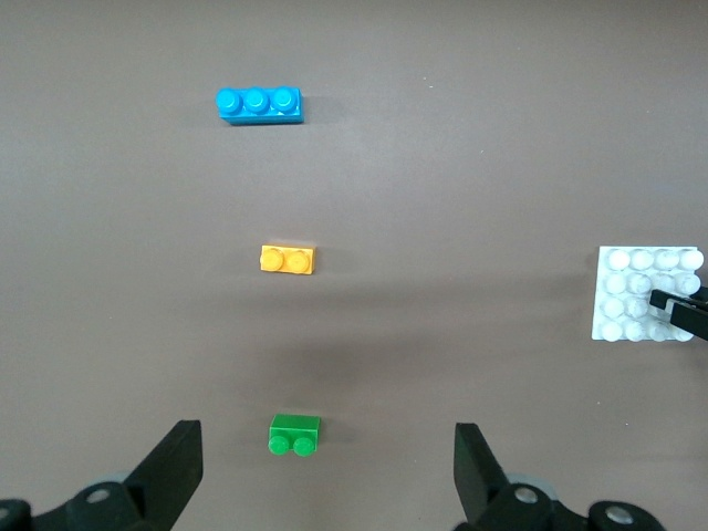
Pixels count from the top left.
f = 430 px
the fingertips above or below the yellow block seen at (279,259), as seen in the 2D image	below
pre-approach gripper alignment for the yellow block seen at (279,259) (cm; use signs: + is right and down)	(-8.4, -4.4)
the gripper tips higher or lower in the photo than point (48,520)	higher
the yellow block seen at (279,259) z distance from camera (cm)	51.6
